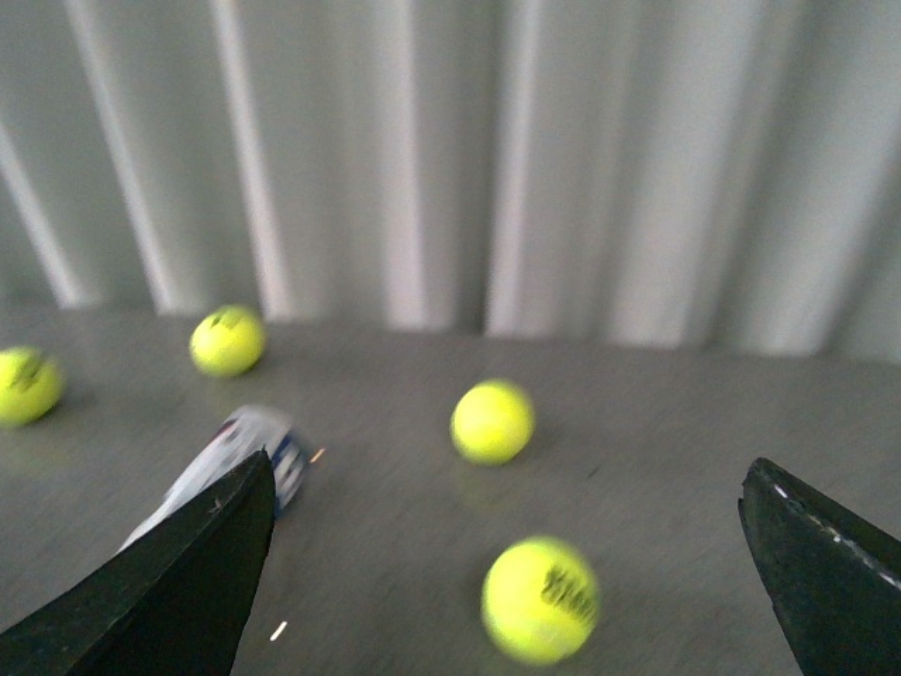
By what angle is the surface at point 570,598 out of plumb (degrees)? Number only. 45
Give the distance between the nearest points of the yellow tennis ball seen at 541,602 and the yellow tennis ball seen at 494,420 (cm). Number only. 13.3
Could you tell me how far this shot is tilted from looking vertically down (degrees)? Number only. 60
